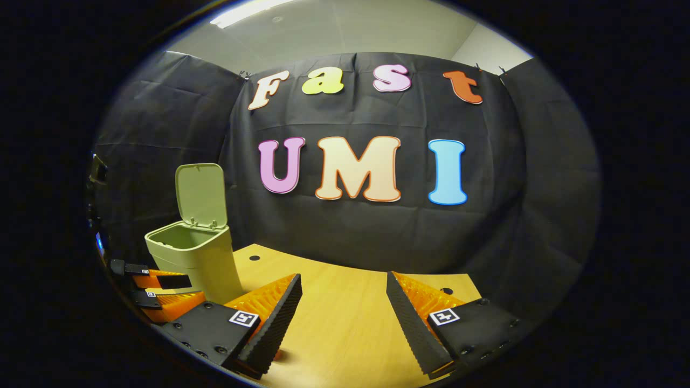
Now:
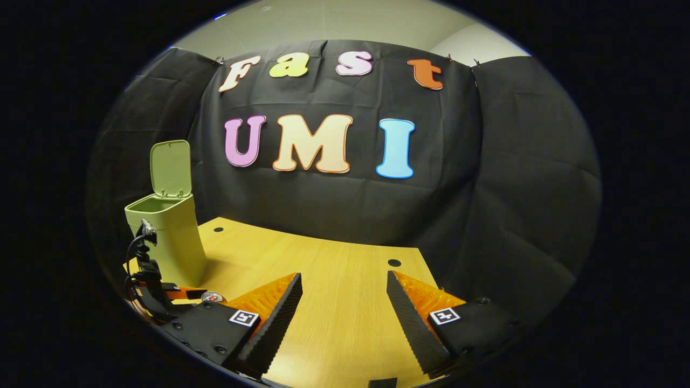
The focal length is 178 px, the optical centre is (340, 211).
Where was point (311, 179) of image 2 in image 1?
[359, 208]
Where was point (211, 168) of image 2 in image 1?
[246, 194]
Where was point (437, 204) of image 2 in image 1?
[489, 229]
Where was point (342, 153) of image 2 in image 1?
[391, 179]
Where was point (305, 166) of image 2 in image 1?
[352, 194]
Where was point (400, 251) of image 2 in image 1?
[450, 279]
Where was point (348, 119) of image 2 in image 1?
[395, 142]
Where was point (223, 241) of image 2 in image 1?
[261, 270]
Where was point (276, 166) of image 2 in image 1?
[319, 194]
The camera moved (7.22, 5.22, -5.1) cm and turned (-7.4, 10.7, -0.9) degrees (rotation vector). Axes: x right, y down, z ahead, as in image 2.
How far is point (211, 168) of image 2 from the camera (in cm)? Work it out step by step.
In image 1: (246, 194)
Lens distortion: too large to triangulate
Estimated depth ≈ 80.4 cm
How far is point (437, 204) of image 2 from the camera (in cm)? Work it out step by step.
In image 1: (489, 229)
Lens distortion: too large to triangulate
Estimated depth ≈ 70.0 cm
